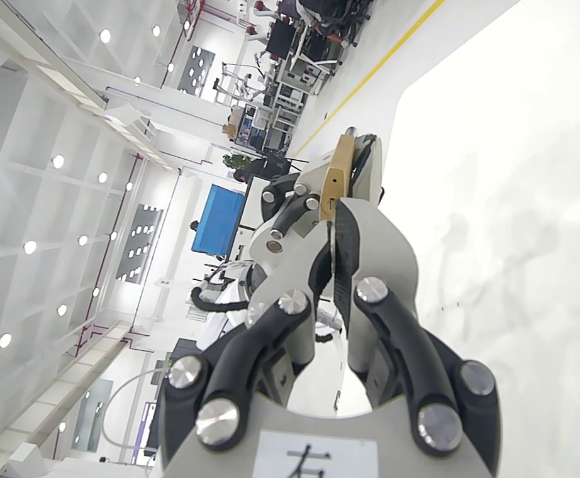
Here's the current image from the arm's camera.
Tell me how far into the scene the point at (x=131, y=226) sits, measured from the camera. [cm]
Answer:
620.3
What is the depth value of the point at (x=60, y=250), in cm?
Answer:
497.7
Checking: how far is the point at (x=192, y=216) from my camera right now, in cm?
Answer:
633.9
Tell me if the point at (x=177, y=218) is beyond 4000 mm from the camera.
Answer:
Yes
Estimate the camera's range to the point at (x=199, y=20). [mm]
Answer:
6020
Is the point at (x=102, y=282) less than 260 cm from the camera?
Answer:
No
